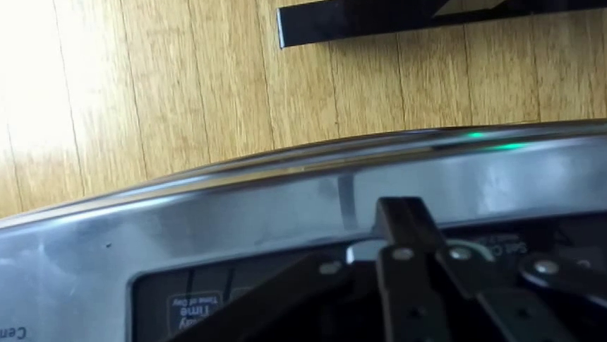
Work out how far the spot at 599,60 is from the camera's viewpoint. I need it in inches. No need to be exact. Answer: ~41 in
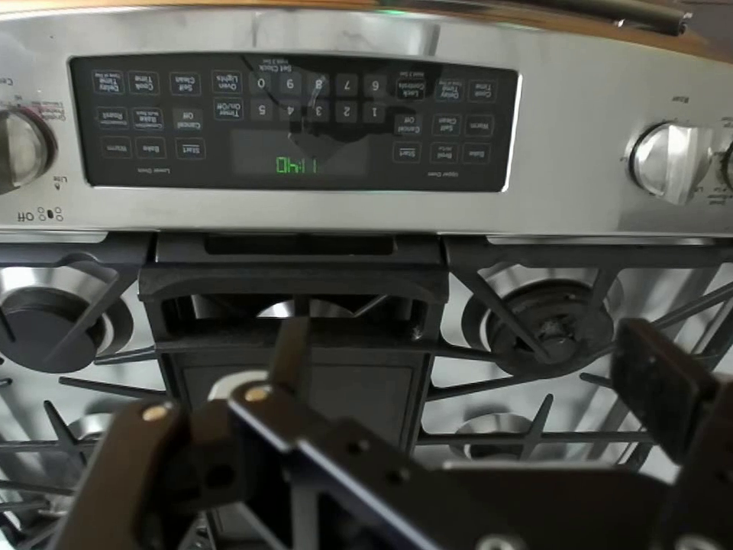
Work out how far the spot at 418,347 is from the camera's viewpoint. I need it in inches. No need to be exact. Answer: ~18 in
